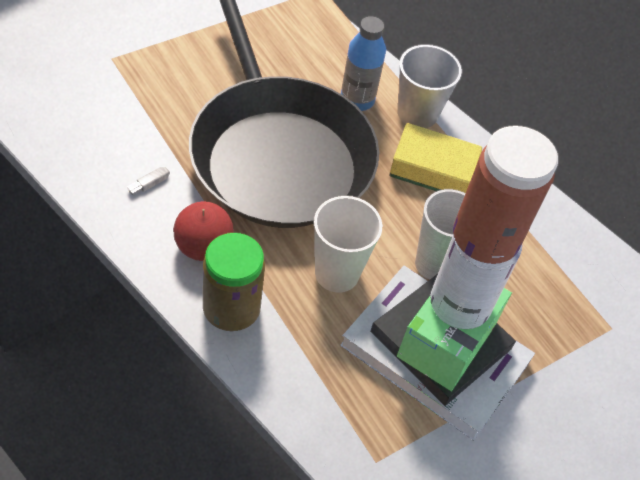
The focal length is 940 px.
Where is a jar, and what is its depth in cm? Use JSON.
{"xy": [233, 281], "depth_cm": 98.4}
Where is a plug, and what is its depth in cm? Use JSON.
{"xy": [149, 180], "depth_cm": 116.8}
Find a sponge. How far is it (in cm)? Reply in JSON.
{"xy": [434, 160], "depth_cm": 120.2}
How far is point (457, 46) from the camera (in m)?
2.719
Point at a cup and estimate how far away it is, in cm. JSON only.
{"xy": [344, 232], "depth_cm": 111.2}
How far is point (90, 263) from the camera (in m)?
2.020
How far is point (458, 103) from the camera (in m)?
2.588
